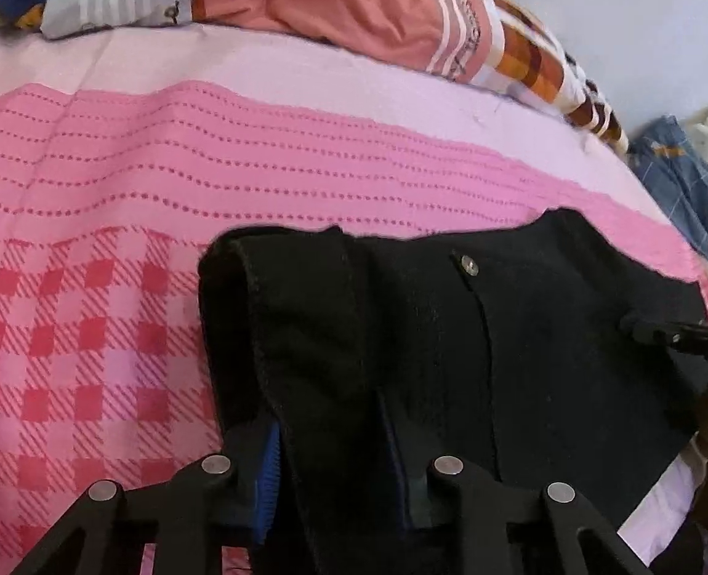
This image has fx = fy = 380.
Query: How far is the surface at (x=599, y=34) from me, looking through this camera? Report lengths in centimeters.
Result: 55.4cm
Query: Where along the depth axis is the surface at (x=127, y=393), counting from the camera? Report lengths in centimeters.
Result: 11.8cm
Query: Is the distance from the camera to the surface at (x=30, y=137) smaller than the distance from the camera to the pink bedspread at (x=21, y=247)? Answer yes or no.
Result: No
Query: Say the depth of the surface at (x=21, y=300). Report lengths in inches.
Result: 4.4in
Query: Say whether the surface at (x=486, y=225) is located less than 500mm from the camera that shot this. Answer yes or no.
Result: Yes
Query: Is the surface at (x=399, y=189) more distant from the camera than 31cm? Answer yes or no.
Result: No
